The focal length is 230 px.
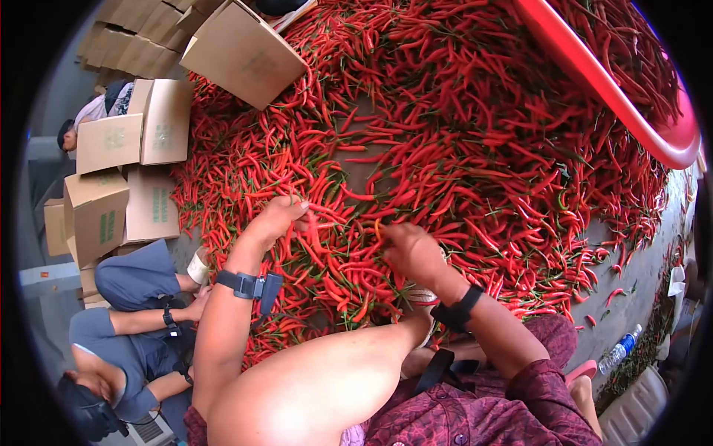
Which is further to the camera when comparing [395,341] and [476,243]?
[476,243]

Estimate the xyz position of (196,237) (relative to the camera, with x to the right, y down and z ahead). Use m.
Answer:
(-0.655, 0.029, 0.714)

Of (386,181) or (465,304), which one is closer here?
(465,304)

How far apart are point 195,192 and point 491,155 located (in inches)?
35.25

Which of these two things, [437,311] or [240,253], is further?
[437,311]

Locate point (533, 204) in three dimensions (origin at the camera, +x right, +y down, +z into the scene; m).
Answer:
(0.318, -0.047, 0.342)

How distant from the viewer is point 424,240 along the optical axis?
36.6cm

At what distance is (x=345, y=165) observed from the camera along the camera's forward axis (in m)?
0.52

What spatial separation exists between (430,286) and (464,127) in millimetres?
311

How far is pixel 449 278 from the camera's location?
0.33 metres

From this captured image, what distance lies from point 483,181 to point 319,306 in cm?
46.7

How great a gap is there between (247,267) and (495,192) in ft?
1.51

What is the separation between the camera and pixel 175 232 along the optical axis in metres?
0.73

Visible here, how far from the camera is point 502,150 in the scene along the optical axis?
0.37 meters

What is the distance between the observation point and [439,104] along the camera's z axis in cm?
38.3

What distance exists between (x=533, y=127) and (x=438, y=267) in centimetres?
30.2

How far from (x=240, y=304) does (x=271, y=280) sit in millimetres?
65

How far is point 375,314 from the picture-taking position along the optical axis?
47.8cm

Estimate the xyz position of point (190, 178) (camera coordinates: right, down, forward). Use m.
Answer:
(-0.644, -0.191, 0.648)

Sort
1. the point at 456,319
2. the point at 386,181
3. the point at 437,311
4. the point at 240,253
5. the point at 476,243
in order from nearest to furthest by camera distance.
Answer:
the point at 240,253 < the point at 456,319 < the point at 437,311 < the point at 476,243 < the point at 386,181

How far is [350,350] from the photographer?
0.22 meters

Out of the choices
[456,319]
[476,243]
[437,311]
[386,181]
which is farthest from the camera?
[386,181]

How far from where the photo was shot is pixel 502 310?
0.896 feet
